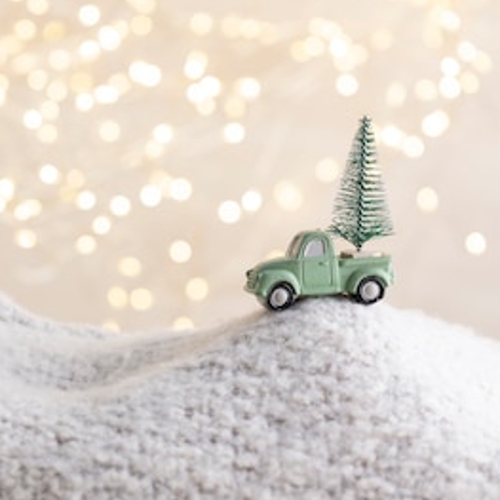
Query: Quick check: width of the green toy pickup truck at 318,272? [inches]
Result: around 0.9 inches
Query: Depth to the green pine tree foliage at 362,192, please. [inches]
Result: around 28.7 inches
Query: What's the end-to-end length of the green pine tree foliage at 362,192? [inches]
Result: around 2.0 inches
